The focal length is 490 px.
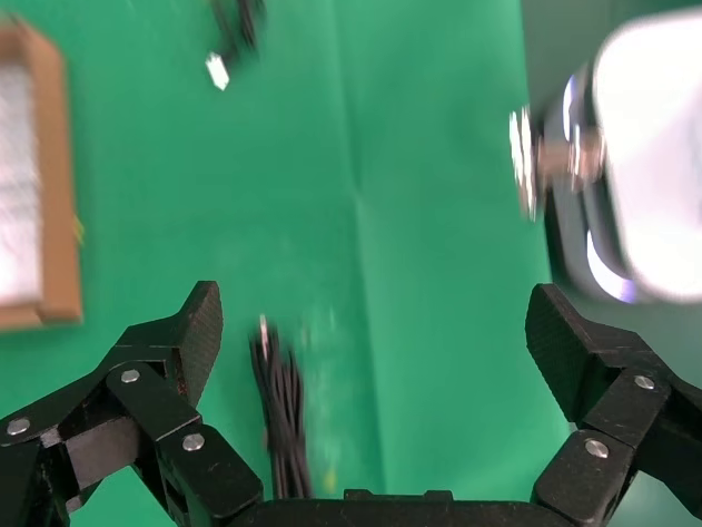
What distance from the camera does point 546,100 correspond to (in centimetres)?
43.3

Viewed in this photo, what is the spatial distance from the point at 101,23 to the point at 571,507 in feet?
1.738

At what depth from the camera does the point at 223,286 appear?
1.354 ft

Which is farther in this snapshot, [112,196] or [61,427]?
[112,196]

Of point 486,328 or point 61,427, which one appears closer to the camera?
point 61,427

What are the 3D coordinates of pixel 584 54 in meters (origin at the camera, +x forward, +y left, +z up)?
(0.440, -0.212, 0.190)

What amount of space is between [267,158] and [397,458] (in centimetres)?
27.6

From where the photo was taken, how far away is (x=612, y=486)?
0.076 m

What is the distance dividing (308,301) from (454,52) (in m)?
0.257

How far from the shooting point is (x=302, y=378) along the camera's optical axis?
0.401 m

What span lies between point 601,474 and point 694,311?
1.376 feet

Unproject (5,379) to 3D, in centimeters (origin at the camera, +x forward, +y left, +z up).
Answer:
(40.6, 29.5, -9.9)

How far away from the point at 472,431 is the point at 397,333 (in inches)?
3.89

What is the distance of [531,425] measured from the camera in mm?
390

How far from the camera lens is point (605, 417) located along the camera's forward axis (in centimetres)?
9.2

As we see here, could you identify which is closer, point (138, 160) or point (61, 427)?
point (61, 427)

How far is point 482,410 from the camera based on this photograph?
39.3 centimetres

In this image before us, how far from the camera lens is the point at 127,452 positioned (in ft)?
0.346

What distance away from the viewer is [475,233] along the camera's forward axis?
41.3 cm

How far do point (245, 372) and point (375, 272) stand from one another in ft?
0.451

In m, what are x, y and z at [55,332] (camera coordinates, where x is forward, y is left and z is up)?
(0.410, 0.254, -0.059)
